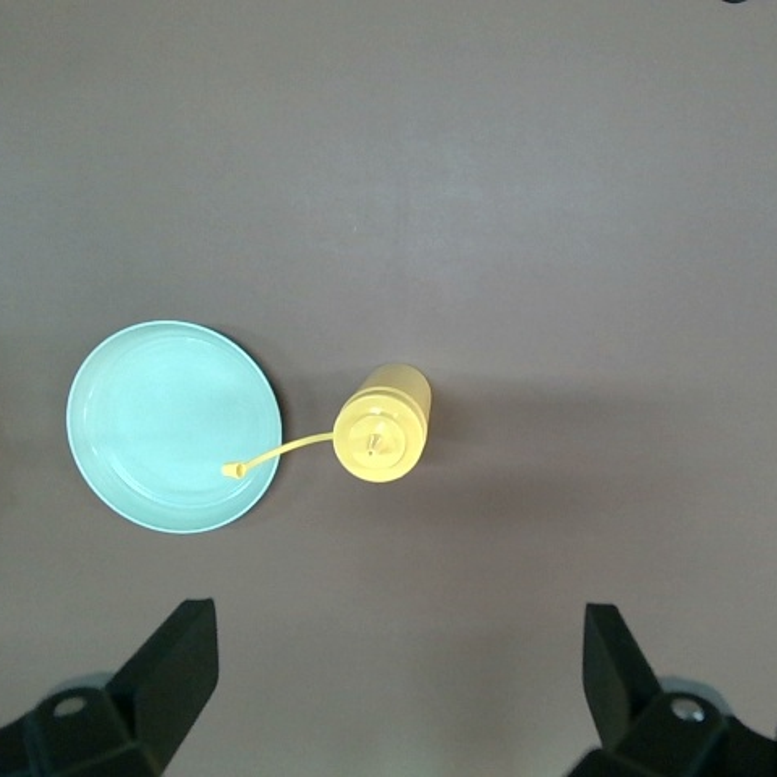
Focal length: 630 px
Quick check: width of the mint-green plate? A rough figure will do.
About 20 cm.
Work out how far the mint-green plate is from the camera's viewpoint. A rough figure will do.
About 58 cm.
